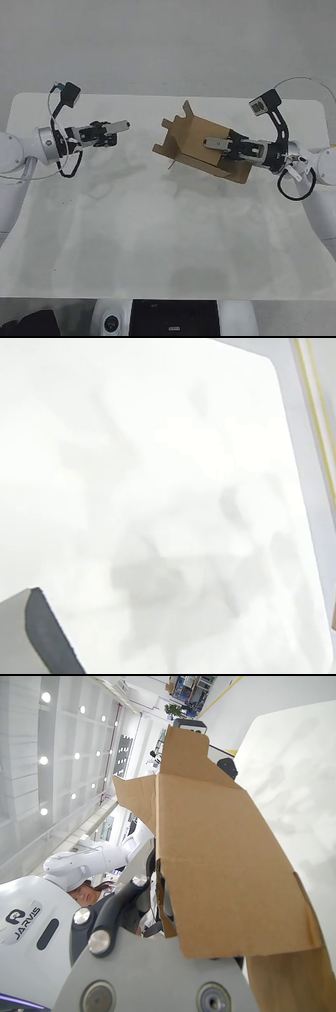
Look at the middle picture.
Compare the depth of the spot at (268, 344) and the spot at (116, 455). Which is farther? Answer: spot at (268, 344)
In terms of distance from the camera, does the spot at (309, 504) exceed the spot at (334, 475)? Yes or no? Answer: no
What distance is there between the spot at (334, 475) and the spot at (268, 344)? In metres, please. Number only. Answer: 1.14
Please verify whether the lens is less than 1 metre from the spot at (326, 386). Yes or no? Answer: no
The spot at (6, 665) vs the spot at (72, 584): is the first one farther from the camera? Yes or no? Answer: no
